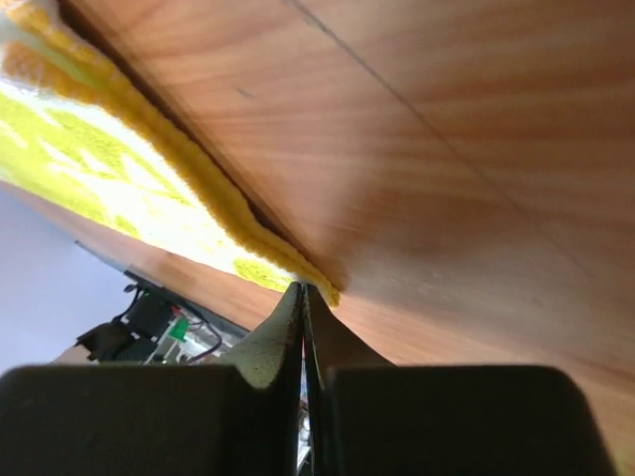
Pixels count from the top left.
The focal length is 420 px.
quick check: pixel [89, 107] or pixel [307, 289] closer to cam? Pixel [89, 107].
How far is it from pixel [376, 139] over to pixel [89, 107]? 73 mm.
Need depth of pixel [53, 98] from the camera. 100 mm.
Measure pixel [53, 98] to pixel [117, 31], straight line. 35 mm.
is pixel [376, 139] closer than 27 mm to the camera Nope.
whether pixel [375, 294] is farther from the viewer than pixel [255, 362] Yep.
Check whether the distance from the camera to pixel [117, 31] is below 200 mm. Yep.
